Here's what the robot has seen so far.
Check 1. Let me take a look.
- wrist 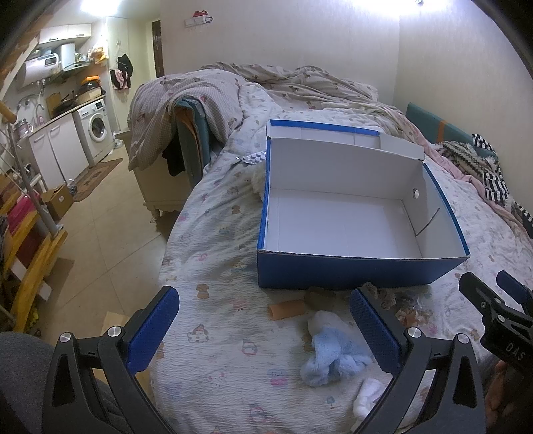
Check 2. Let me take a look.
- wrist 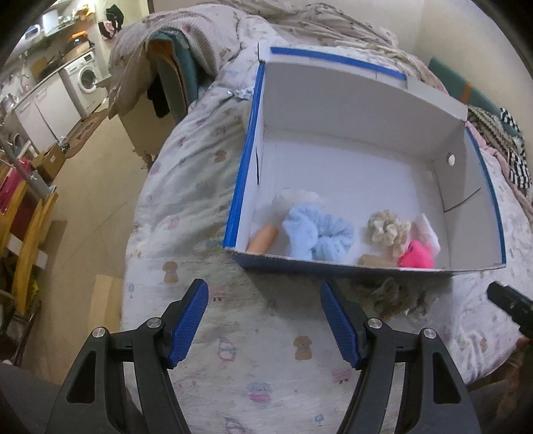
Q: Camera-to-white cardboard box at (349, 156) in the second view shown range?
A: 284 mm
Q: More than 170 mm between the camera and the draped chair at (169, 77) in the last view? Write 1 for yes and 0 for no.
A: 1
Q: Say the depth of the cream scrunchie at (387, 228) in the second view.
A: 225 mm
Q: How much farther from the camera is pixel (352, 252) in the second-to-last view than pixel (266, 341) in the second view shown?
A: 147 mm
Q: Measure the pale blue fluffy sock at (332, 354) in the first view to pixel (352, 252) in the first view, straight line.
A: 196 mm
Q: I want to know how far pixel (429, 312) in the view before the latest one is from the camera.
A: 218 mm
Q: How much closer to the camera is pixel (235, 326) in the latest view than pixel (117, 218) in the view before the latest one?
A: 961 mm
